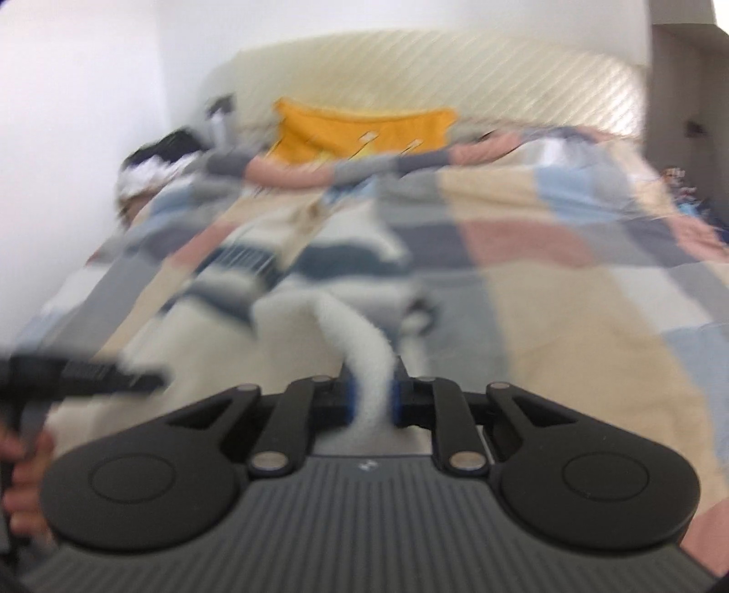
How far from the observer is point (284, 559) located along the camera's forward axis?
0.035 metres

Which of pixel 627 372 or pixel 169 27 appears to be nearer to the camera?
pixel 627 372

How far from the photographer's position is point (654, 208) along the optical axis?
669 mm

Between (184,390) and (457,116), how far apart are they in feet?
4.200

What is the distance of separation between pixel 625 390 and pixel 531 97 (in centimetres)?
124.1

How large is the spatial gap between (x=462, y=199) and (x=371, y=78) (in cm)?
76.1

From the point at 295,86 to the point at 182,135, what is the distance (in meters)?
0.684

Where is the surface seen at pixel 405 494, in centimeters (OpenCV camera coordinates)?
(0.6, 3.5, 4.9)

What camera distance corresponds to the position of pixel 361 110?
121.5cm

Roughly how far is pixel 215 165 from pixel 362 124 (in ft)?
1.779

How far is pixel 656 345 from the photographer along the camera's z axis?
1.042 ft

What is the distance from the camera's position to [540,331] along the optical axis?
37.0cm

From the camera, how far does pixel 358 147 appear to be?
1091 mm

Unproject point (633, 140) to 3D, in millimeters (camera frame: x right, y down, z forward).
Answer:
(1184, -651, 1073)

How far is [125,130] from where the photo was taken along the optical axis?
1.199 metres

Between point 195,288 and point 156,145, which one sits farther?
point 156,145

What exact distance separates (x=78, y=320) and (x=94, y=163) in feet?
3.596

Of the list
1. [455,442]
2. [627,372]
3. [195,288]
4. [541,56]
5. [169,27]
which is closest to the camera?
[455,442]

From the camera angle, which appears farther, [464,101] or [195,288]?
[464,101]

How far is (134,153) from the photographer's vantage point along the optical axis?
1.195m

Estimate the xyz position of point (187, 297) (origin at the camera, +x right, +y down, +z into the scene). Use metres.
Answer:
(-0.240, 0.015, 0.402)

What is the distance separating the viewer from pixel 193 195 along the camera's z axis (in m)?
0.882

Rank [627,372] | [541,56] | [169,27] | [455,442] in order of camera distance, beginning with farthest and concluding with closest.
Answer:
[169,27]
[541,56]
[627,372]
[455,442]
